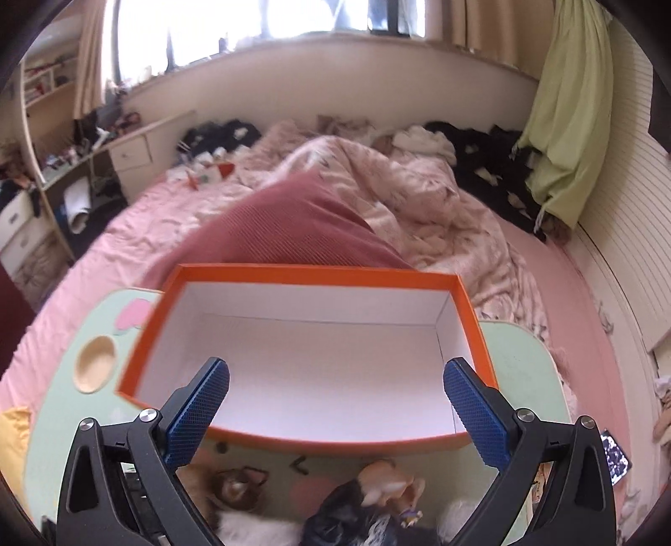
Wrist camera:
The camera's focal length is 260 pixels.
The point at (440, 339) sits 22.4 centimetres from the camera.
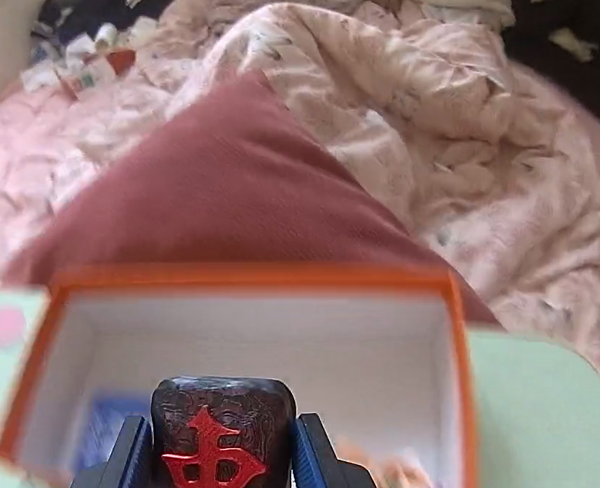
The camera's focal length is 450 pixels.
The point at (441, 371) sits 24.3 centimetres from the camera.
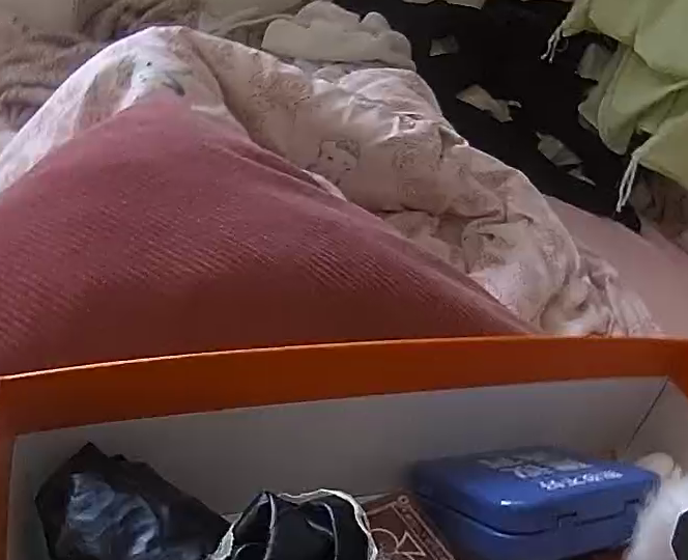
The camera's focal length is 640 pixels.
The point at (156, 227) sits 27.5 centimetres from the camera.
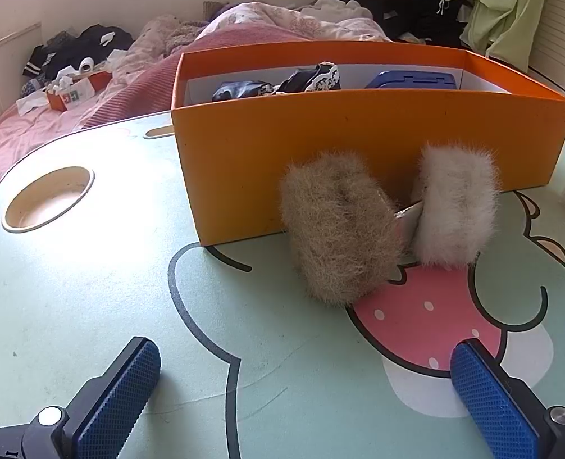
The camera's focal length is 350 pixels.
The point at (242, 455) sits 8.9 centimetres from the camera.
